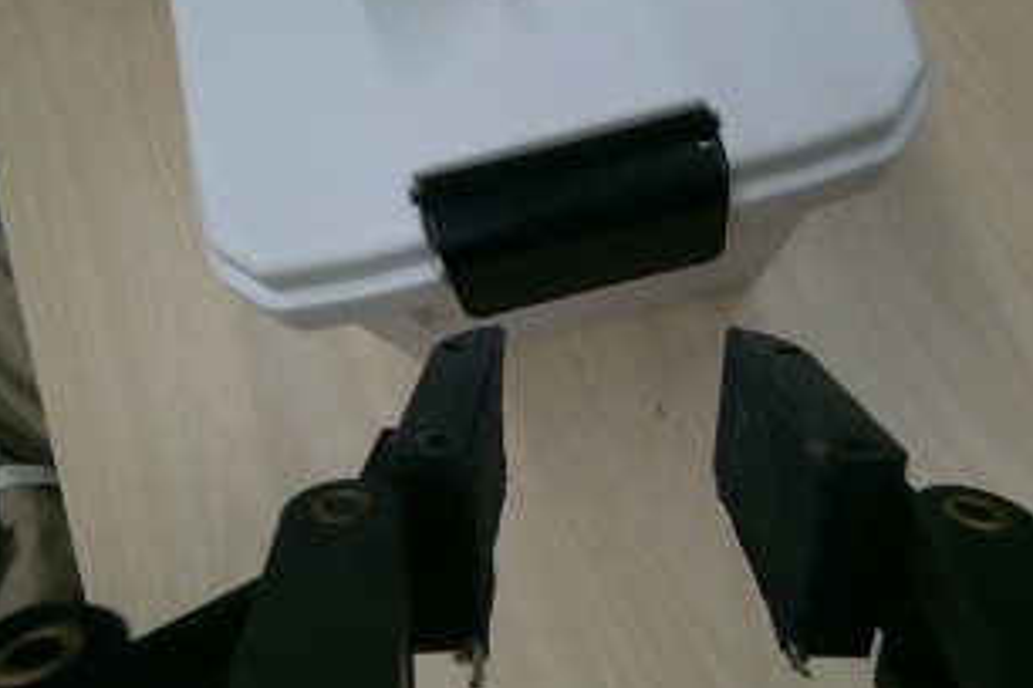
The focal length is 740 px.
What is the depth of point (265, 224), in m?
0.167
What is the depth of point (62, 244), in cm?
33.6
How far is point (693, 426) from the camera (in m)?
0.296
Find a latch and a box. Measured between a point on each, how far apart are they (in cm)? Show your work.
Latch: at (578, 231), depth ≈ 16.5 cm
Box: at (501, 79), depth ≈ 16.9 cm
Gap across the image ≈ 4.0 cm
Depth gap = 16.9 - 16.5 = 0.4 cm
Total distance = sqrt(gap across the image^2 + depth gap^2) = sqrt(4.0^2 + 0.4^2) = 4.0 cm
